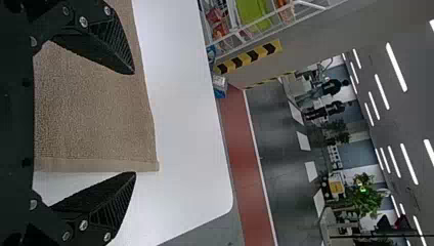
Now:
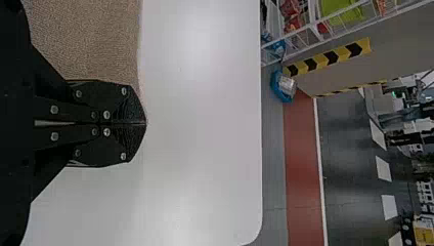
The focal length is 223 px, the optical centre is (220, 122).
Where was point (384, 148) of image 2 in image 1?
[302, 123]
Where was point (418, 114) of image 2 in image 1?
[321, 92]
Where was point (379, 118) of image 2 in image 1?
[295, 99]
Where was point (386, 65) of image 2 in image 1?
[294, 59]
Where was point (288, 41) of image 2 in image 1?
[217, 46]
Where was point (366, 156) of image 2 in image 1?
[290, 132]
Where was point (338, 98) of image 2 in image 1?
[262, 87]
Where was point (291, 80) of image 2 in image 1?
[222, 78]
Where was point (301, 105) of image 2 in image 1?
[233, 97]
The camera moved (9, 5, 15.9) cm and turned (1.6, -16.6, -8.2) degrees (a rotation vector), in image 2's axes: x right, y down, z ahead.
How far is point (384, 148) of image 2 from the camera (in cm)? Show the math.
Match in image 1: (302, 123)
Lens distortion: small
With the camera's turn undone = (302, 123) rotated by (-1.6, 16.6, 8.2) degrees = (385, 149)
Shift in x = 385 - 384 = 1 px, too small to triangulate
Depth by eye ≈ 662.4 cm
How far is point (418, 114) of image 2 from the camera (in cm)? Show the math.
Match in image 1: (321, 92)
Lens distortion: small
With the camera's turn undone = (321, 92) rotated by (-1.6, 16.6, 8.2) degrees = (417, 116)
Shift in y = 116 - 114 = 2 px, too small to triangulate
Depth by eye ≈ 598.9 cm
